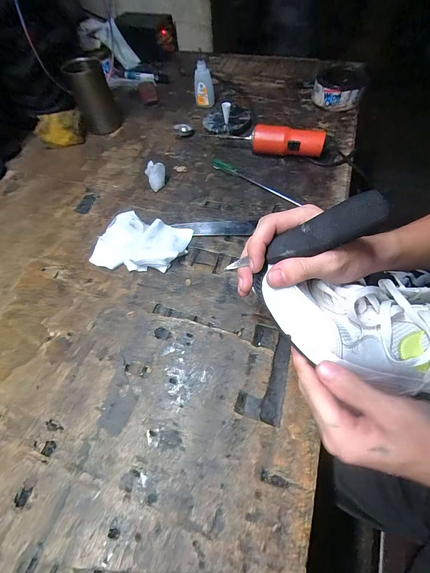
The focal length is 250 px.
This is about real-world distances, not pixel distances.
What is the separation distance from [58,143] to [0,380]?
499mm

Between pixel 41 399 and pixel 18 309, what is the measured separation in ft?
0.44

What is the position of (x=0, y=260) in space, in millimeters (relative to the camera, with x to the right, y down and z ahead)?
(-335, -41, 390)

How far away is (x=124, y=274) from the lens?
358 millimetres

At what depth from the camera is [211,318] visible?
1.046 ft

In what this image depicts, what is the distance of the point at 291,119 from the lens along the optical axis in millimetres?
556

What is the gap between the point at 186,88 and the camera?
0.66 m

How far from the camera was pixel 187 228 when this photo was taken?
15.38 inches

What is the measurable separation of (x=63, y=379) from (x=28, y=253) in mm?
223

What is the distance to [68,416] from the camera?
26.9cm

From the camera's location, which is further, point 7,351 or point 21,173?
point 21,173

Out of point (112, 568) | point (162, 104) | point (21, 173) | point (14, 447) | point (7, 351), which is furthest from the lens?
point (162, 104)

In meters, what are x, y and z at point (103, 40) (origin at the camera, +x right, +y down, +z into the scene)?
(-0.313, -0.689, 0.700)

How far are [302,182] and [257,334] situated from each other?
11.47 inches

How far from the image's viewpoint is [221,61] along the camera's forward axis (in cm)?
72.6

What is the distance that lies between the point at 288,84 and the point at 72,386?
79.8 cm

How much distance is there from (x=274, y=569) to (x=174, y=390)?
16.4 centimetres

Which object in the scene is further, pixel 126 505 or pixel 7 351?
pixel 7 351

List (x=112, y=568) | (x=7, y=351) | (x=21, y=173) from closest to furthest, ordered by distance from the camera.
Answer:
(x=112, y=568) → (x=7, y=351) → (x=21, y=173)

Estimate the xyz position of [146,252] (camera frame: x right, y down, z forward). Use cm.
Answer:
(-9.7, -4.9, 35.5)

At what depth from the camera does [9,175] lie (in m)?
0.50

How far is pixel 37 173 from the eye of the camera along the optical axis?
0.52m

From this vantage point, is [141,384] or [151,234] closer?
[141,384]
